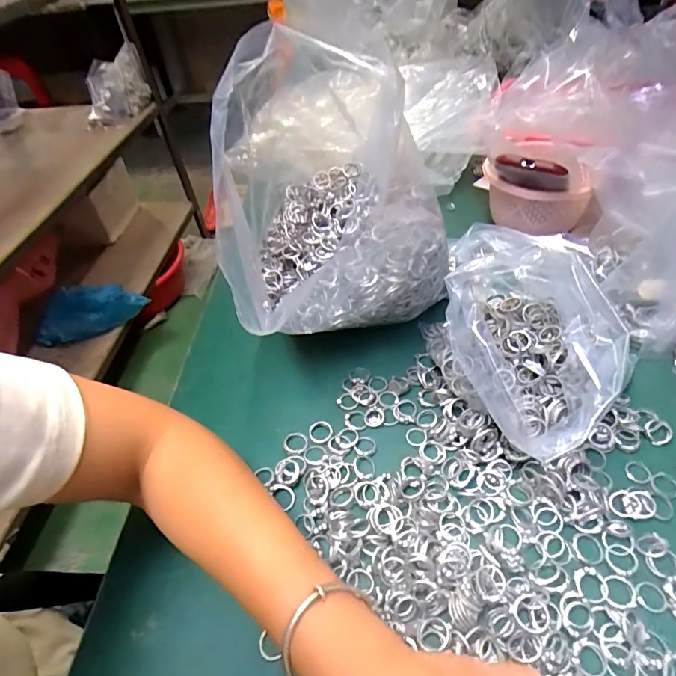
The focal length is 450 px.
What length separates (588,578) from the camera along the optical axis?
31.3cm

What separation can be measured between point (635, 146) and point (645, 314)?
23.4cm

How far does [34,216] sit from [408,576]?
1.144 metres

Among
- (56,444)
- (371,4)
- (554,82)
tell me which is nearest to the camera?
(56,444)

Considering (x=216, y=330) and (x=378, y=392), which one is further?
(x=216, y=330)

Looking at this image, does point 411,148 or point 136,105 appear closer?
point 411,148

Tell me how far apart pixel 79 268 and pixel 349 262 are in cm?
143.1

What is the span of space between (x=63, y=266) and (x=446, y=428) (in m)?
1.548

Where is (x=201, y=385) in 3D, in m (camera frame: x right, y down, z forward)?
(-0.147, 0.051, 0.479)

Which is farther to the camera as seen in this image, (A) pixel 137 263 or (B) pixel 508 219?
(A) pixel 137 263

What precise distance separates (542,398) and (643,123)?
0.446 metres

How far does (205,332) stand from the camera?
1.660 feet

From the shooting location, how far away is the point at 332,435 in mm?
407

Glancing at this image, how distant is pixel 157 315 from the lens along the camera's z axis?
157.0 centimetres

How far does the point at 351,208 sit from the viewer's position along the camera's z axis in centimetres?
42.3

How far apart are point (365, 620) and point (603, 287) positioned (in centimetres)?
41.2

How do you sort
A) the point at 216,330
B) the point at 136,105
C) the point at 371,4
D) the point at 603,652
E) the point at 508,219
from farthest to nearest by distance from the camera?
1. the point at 136,105
2. the point at 371,4
3. the point at 508,219
4. the point at 216,330
5. the point at 603,652

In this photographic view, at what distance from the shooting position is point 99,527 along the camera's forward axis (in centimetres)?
114.7

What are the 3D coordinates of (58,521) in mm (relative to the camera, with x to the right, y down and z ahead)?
(-608, 400, 970)

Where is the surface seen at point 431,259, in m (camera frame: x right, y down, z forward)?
(0.091, -0.076, 0.431)

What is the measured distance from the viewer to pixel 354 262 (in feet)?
1.358

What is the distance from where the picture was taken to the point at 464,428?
389 millimetres

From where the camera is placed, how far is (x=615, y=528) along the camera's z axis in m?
0.333
